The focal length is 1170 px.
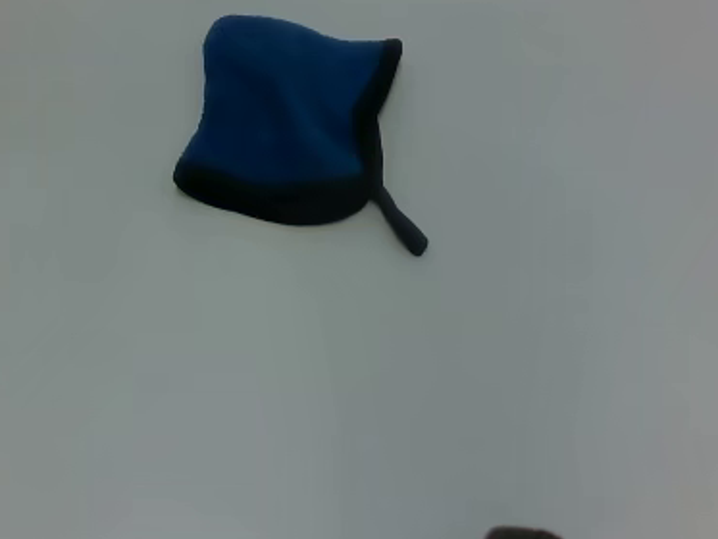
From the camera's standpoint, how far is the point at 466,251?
0.584m

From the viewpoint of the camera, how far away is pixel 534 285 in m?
0.575

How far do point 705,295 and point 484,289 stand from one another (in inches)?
4.10

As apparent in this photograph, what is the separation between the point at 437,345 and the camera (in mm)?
553

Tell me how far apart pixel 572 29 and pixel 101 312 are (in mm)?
310

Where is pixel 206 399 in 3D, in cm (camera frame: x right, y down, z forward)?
(-6.9, 5.9, 52.9)

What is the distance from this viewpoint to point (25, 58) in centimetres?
63.4

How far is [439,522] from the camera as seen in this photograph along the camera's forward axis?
50.6cm

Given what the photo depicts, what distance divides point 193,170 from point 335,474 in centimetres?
17.1

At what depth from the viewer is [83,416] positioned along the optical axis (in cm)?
52.0

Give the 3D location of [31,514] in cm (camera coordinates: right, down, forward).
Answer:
(-14.0, 10.6, 49.3)

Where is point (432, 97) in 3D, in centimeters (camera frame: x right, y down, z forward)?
(3.9, -9.3, 63.8)

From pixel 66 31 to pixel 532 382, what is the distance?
0.322 meters

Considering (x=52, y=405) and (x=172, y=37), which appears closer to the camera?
(x=52, y=405)

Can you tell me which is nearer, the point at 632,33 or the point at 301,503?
the point at 301,503

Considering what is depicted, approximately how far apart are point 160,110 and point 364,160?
114 millimetres

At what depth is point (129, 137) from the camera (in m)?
0.609

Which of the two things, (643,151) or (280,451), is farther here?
(643,151)

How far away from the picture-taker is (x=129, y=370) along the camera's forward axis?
53.4 centimetres

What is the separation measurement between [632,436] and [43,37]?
0.376 m

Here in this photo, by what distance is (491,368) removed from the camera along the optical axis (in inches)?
21.60
